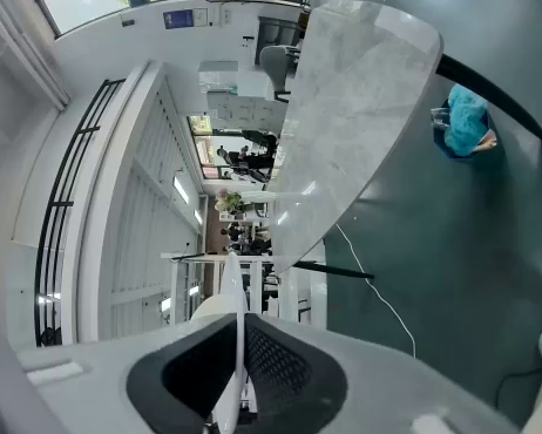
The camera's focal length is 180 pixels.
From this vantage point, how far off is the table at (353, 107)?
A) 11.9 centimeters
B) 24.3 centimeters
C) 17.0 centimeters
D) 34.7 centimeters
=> D) 34.7 centimeters
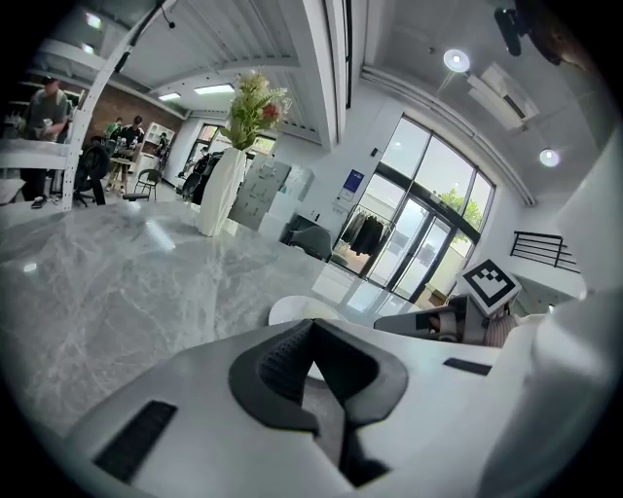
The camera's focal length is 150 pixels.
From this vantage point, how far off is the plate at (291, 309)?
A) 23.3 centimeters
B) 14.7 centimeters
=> A) 23.3 centimeters
